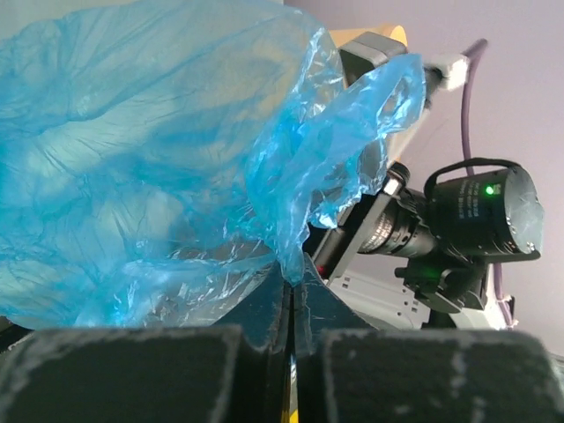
Q1. Which one is farther, camera-wise: pixel (x=429, y=207) or pixel (x=549, y=18)?
A1. Pixel (x=549, y=18)

Q2. how far away is pixel (x=435, y=284) from the camera in this shot
(Unit: cm) Roughly is fine.
A2. 31cm

Q3. Seen from the camera, which is farther off, pixel (x=457, y=262) or pixel (x=374, y=204)?
A3. Pixel (x=457, y=262)

Q4. Please tell me the depth of pixel (x=529, y=290) as seen from the camera. (Unit: cm) Roughly is fine.
A4. 72cm

Q5. Let me know the depth of pixel (x=440, y=48). (Unit: cm) Roughly is fine.
A5. 67cm

Q6. How far is pixel (x=429, y=207) located from pixel (x=440, y=48)? (Unit: cm) Roughly is fine.
A6. 52cm

Q7. How distant is pixel (x=457, y=262) from pixel (x=374, y=204)? (Unit: cm) Roughly is fine.
A7. 12cm

